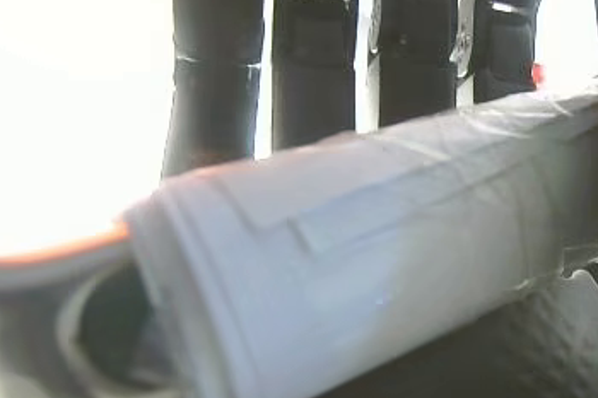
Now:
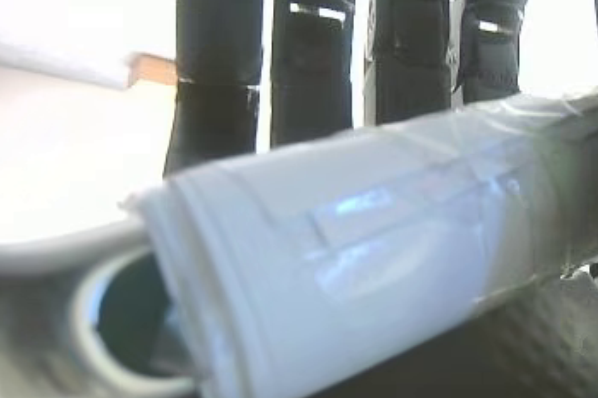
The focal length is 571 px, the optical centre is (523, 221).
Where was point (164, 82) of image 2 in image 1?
out of view
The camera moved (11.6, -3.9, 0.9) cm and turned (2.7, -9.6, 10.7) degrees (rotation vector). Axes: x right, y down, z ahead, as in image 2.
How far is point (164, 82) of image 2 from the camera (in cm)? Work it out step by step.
In image 1: out of view, so can't triangulate
Depth by eye ≈ 31.7 cm
